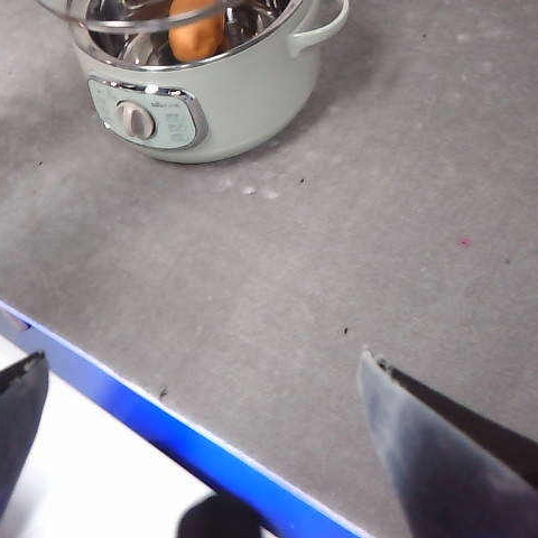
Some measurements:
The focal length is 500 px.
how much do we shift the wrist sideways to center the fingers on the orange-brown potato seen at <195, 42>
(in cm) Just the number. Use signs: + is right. -1.6
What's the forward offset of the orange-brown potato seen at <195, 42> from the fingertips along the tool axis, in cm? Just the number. 42.9
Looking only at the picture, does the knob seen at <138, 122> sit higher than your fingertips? yes
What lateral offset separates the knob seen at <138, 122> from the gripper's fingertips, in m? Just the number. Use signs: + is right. -0.067
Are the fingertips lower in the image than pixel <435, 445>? no
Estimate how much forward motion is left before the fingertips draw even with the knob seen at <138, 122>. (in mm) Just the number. 367
